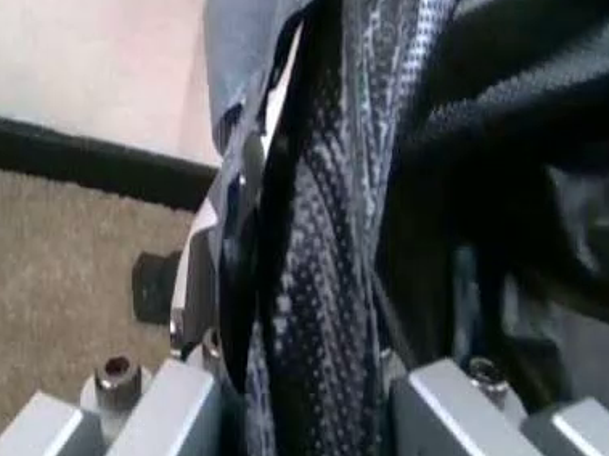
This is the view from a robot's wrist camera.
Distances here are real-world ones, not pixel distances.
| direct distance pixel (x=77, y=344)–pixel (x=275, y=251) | 40 centimetres |
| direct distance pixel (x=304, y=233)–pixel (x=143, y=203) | 48 centimetres |
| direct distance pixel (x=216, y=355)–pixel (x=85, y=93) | 41 centimetres |
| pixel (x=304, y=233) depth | 9 centimetres |
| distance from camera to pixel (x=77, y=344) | 43 centimetres |
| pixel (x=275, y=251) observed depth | 9 centimetres |
